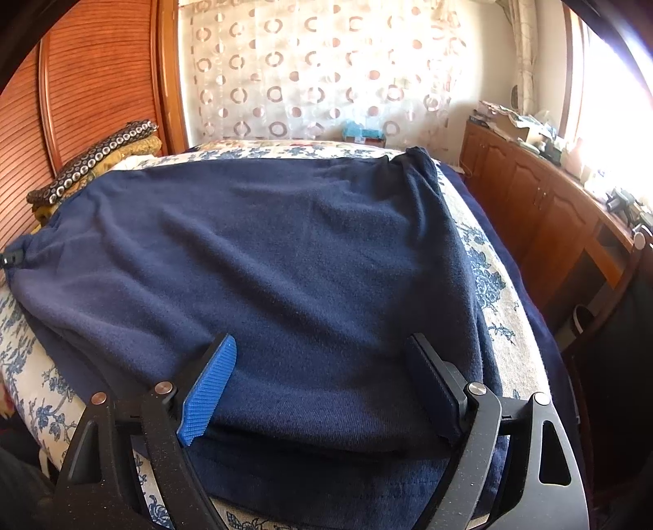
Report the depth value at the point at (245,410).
around 8.6cm
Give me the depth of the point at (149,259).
around 15.0cm
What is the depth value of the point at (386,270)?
around 14.4cm
